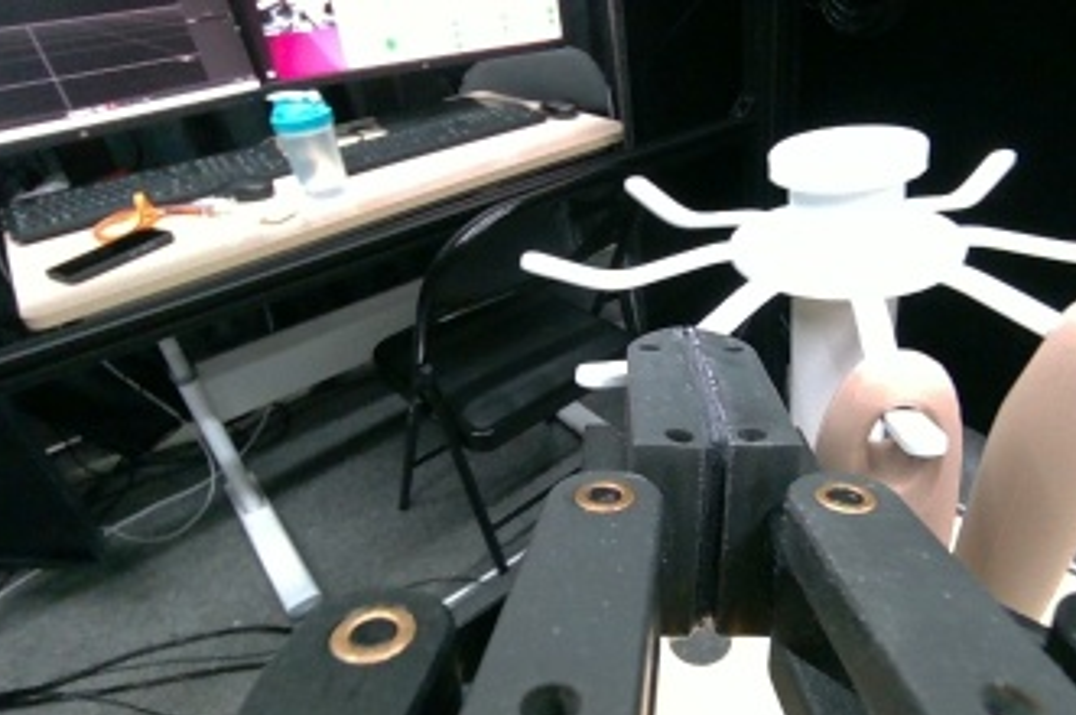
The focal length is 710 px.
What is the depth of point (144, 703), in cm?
124.7
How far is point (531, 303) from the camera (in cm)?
146.2
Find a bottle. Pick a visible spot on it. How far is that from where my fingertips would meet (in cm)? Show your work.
Where the fingertips would meet: pixel (699, 403), depth ≈ 11.2 cm
Bottle: pixel (303, 121), depth ≈ 110.1 cm
Forward = object depth − fingertip depth = 110.1 − 11.2 = 98.9 cm
Right of the fingertips ≈ -53.2 cm
Down from the fingertips ≈ -42.4 cm
Straight-line distance = √(forward² + right² + down²) = √(98.9² + (-53.2)² + (-42.4)²) = 120.0 cm
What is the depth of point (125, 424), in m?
1.728
